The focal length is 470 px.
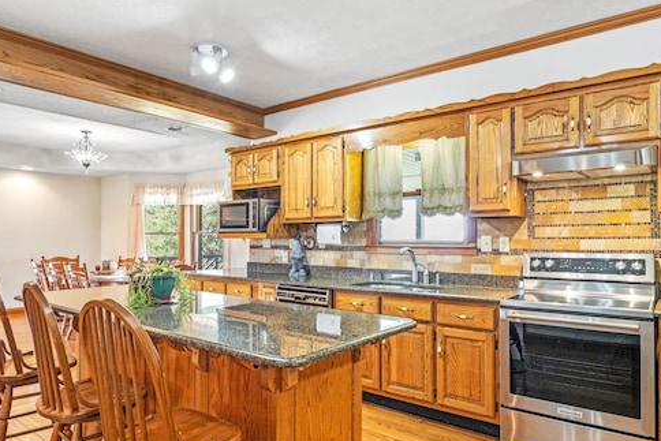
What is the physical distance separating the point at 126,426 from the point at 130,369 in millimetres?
228

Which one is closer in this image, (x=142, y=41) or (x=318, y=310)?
(x=318, y=310)

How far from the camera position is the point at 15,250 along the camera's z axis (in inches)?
285

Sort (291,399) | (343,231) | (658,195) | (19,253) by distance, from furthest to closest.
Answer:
(19,253) > (343,231) > (658,195) > (291,399)

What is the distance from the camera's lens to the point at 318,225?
15.0 feet

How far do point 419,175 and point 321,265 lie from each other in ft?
4.20

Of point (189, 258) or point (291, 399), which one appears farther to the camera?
point (189, 258)

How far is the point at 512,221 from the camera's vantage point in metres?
3.42

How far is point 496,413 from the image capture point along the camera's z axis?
2865mm

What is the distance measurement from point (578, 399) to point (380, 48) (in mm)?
2549

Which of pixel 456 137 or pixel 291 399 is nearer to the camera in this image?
pixel 291 399

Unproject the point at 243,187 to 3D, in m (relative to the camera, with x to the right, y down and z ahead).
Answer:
(-0.89, -0.33, 4.85)

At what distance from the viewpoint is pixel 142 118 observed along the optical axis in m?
4.16

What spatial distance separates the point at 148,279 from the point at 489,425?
7.42 feet

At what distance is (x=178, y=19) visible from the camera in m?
2.90

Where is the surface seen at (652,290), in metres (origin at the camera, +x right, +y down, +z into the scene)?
(1.91, 0.42, 2.85)

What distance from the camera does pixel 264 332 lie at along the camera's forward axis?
1855 mm

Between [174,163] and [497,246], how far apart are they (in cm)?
502

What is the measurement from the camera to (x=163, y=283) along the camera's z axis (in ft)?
8.30

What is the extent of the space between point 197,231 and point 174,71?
4169 mm

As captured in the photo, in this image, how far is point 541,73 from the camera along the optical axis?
129 inches

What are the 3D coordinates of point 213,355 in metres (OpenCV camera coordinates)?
(-0.51, 0.59, 2.01)

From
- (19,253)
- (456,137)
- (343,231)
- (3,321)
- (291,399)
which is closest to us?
(291,399)
